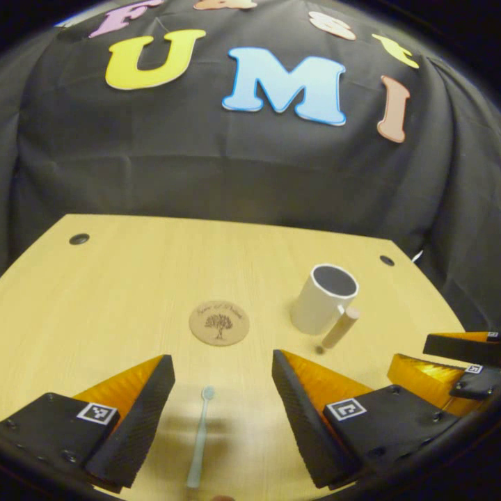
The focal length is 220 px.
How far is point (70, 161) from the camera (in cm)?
64.6
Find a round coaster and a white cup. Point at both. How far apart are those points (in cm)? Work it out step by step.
Round coaster: pixel (218, 319), depth ~ 34.6 cm
White cup: pixel (339, 289), depth ~ 32.5 cm
Offset in the image plane ~ 20.4 cm
Depth offset = 34.6 - 32.5 = 2.1 cm
Straight-line distance = sqrt(offset in the image plane**2 + depth offset**2) = sqrt(20.4**2 + 2.1**2) = 20.5 cm
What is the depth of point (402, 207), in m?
0.682
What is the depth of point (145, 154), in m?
0.663
